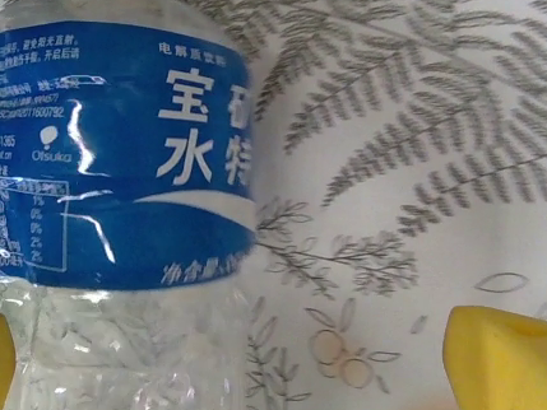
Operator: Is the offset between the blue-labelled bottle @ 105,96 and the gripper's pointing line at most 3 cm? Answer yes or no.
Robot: no
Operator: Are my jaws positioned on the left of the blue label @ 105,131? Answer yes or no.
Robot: no
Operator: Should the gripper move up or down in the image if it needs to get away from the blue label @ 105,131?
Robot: down
